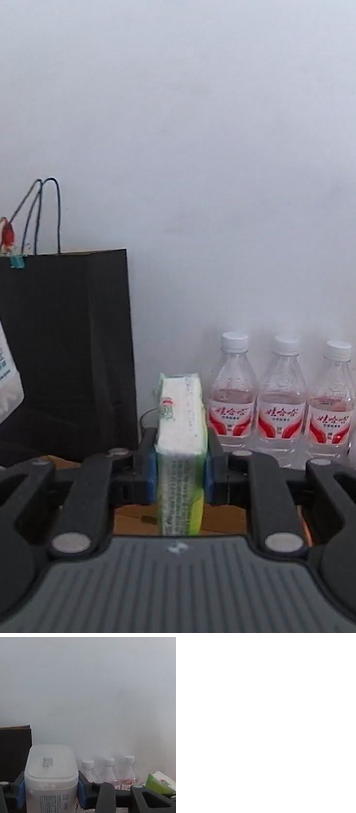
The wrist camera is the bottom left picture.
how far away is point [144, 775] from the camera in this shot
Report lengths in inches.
22.3 in.
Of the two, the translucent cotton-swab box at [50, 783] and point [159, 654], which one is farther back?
Point [159, 654].
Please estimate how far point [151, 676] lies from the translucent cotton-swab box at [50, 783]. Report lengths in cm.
54.2 cm.
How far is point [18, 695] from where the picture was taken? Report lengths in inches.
17.5 in.
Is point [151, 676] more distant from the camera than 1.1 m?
No.
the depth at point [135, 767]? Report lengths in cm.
55.3 cm.
